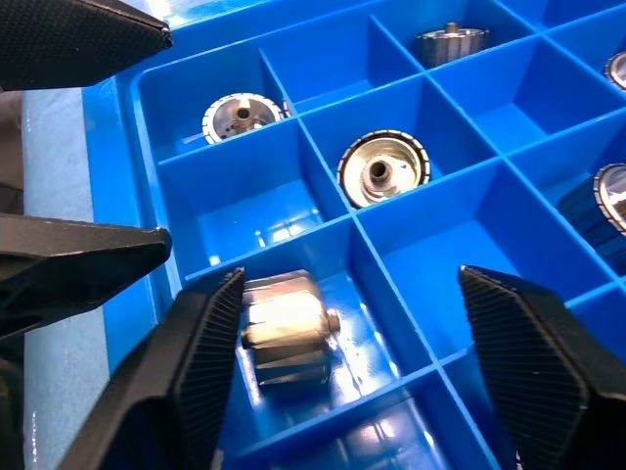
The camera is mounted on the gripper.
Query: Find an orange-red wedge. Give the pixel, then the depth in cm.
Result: This image doesn't seem to have an orange-red wedge in it.
Query: Can you tell me which is farther away, the surface at x=40, y=277 or the surface at x=67, y=35? Answer in a sentence.
Result: Between the surface at x=40, y=277 and the surface at x=67, y=35, the one lying at greater depth is the surface at x=67, y=35.
Query: Estimate the camera's range to the surface at x=328, y=425. A rough figure will do. Answer in a sentence.
Result: The surface at x=328, y=425 appears at a camera distance of 10 centimetres.
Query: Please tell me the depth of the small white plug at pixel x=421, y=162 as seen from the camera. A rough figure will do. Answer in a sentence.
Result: There isn't a small white plug in this view.
Query: At which pixel can you see a roller, and how far away, in cm?
Result: x=285, y=328, 11 centimetres
